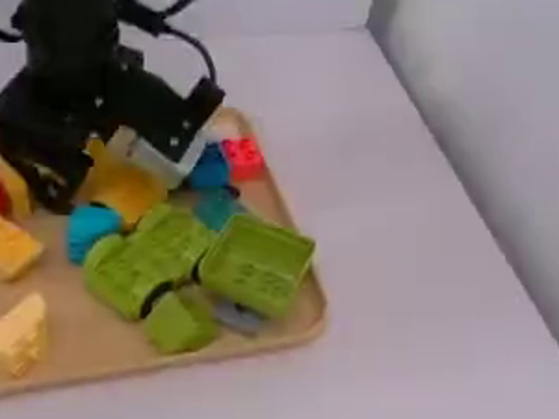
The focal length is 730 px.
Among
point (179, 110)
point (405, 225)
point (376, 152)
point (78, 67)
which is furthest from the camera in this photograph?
point (376, 152)

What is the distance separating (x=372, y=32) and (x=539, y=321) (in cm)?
41.8

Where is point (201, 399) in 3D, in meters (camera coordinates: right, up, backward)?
(-0.050, -0.122, -0.456)

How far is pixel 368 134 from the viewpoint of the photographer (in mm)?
687

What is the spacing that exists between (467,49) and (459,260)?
0.211m

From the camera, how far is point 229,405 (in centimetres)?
45.6

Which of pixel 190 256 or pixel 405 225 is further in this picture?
pixel 405 225

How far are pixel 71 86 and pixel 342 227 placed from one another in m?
0.237

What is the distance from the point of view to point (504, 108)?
2.075 ft

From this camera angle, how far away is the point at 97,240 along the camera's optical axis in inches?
19.90

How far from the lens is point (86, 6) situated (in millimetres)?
440

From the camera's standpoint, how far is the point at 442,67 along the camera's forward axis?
2.381 feet

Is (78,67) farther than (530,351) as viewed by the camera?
No

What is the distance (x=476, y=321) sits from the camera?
21.25 inches

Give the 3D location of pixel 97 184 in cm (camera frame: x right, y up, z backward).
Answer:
(-13.6, 1.8, -55.0)

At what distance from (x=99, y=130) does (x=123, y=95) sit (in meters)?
0.029

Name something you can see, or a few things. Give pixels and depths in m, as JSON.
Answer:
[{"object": "tray", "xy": [60, 379], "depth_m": 0.443}]

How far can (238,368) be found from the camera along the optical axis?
0.477 metres
